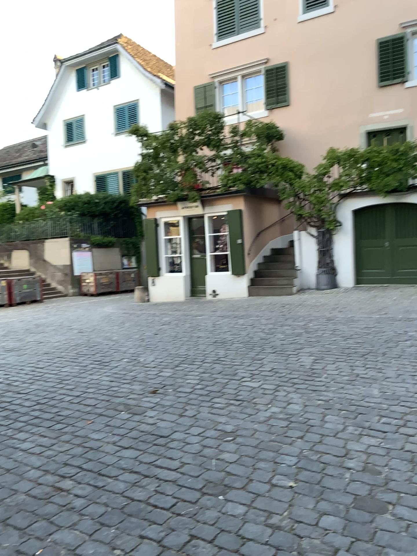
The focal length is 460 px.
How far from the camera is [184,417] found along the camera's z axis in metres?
3.69

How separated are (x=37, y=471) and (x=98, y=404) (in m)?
1.23

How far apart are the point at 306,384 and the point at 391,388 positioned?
73 centimetres

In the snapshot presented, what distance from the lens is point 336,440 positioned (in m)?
3.08

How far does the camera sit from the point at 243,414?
143 inches

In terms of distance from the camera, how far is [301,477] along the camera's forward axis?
104 inches

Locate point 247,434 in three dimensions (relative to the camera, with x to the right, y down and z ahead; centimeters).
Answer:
(28, 114, 326)

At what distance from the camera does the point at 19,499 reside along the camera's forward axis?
8.55 feet

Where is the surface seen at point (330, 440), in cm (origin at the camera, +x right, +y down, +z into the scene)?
(82, 113, 308)

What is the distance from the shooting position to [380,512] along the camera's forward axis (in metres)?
2.29

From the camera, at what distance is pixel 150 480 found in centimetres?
272

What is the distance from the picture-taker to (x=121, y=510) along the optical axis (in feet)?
8.00

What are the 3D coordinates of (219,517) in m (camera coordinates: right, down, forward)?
(0.06, 1.23, 2.33)

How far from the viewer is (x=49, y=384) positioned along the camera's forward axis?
4.87 m
